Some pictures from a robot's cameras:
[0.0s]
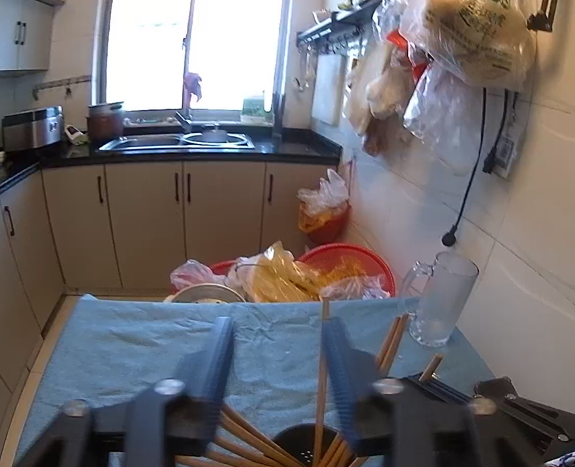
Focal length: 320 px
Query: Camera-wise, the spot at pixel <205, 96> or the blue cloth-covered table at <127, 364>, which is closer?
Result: blue cloth-covered table at <127, 364>
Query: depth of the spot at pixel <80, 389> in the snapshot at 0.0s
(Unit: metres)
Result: 0.32
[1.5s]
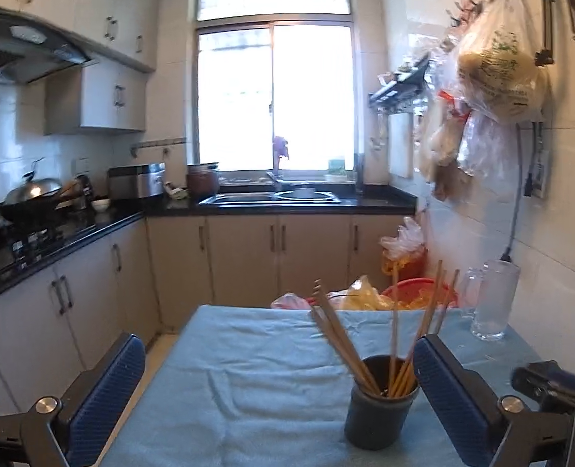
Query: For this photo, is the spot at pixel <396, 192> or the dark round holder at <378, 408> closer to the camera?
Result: dark round holder at <378, 408>
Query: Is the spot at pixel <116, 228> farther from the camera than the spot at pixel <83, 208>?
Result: Nope.
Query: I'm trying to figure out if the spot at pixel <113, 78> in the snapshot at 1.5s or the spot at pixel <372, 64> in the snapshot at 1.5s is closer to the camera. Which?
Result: spot at pixel <113, 78> in the snapshot at 1.5s
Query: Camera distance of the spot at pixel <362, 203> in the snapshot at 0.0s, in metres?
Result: 1.22
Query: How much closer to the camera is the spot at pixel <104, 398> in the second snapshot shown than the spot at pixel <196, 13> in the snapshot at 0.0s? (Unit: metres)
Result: 1.44
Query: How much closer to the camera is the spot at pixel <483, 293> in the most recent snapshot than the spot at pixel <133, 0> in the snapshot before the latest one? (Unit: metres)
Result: 0.85
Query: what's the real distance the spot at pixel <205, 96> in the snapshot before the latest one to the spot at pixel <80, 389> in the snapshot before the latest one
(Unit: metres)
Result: 1.80
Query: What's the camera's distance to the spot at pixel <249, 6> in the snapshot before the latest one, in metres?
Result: 1.56
